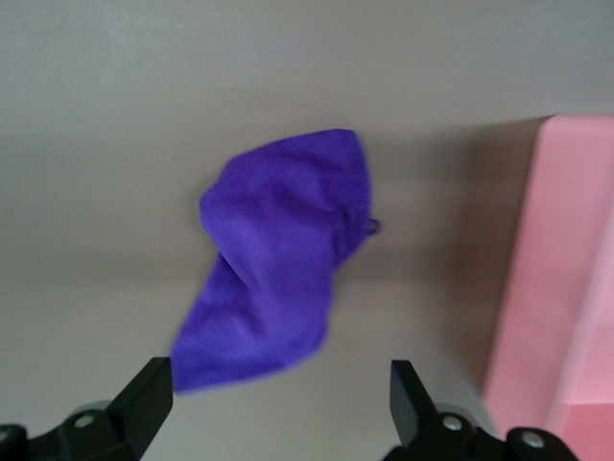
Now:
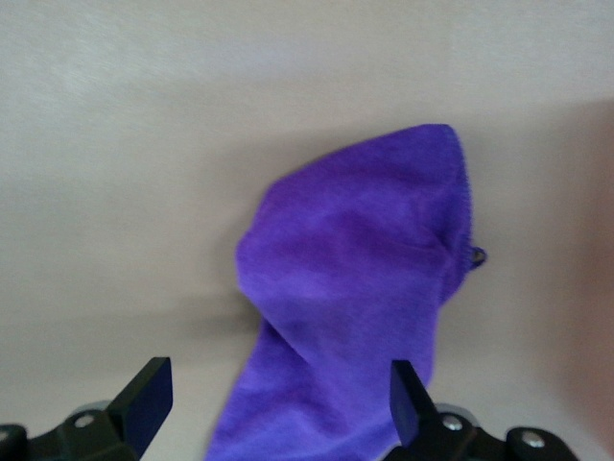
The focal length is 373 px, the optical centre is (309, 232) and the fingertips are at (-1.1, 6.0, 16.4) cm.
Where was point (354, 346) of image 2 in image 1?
[274, 274]
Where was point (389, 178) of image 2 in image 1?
[307, 162]
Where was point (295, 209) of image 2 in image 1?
[241, 177]
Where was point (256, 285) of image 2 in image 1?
[211, 225]
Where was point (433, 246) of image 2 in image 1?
[334, 213]
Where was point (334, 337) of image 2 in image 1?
[262, 267]
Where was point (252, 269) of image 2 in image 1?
[209, 213]
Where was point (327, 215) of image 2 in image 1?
[262, 183]
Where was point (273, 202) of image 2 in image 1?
[228, 170]
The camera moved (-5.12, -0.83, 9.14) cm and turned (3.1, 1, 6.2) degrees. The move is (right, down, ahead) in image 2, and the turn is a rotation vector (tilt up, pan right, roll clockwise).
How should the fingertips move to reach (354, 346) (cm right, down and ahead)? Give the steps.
In image 1: (274, 274)
Lens distortion: small
Without the rotation = (274, 274) rotated by (-3.1, -1, -6.2) degrees = (273, 299)
Parallax in x = 273 - 354 = -81 px
Pixels from centre = 273 - 309 = -36 px
Depth = (focal length · move right - pixels from centre · move ahead) / parallax = (373 · (-5.12) - (-36) · 9.14) / (-81) = (-1909.76 - (-329.04)) / (-81) = -1580.72 / (-81) = 19.5 cm
Right of the camera = (x - centre x) · depth / focal length = (354 - 309) · 19.5 / 373 = 2.4 cm
Down from the camera = (y - centre y) · depth / focal length = (346 - 232) · 19.5 / 373 = 6.0 cm
Offset = (right, down, depth) - fingertips = (2.4, 6.0, 19.5) - (-1.1, 6.0, 16.4) = (3.5, 0.0, 3.1) cm
Between the fingers? no
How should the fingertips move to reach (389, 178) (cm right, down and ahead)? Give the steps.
In image 1: (307, 162)
Lens distortion: small
Without the rotation = (307, 162) rotated by (-3.1, -1, -6.2) degrees = (294, 184)
Parallax in x = 294 - 389 = -95 px
Pixels from centre = 294 - 309 = -15 px
Depth = (focal length · move right - pixels from centre · move ahead) / parallax = (373 · (-5.12) - (-15) · 9.14) / (-95) = (-1909.76 - (-137.1)) / (-95) = -1772.66 / (-95) = 18.7 cm
Right of the camera = (x - centre x) · depth / focal length = (389 - 309) · 18.7 / 373 = 4.0 cm
Down from the camera = (y - centre y) · depth / focal length = (178 - 232) · 18.7 / 373 = -2.7 cm
Offset = (right, down, depth) - fingertips = (4.0, -2.7, 18.7) - (-1.1, 6.0, 16.4) = (5.1, -8.7, 2.3) cm
Between the fingers? no
